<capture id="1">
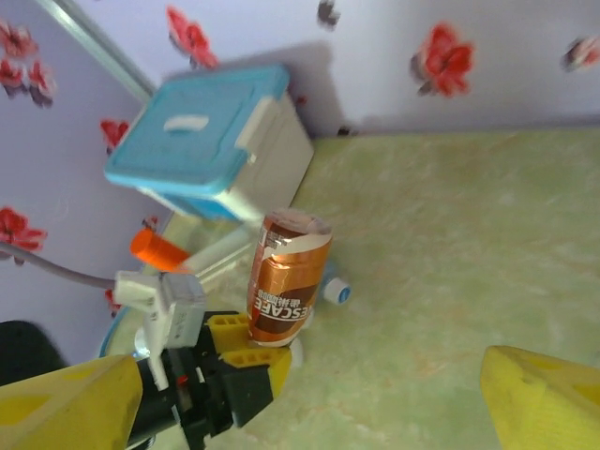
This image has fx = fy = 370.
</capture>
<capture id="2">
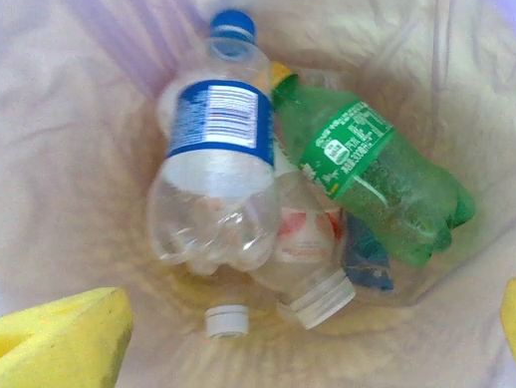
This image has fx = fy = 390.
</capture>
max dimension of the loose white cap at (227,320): 3.1 cm
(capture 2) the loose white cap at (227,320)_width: 2.1 cm
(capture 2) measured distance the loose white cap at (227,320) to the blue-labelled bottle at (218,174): 13.9 cm
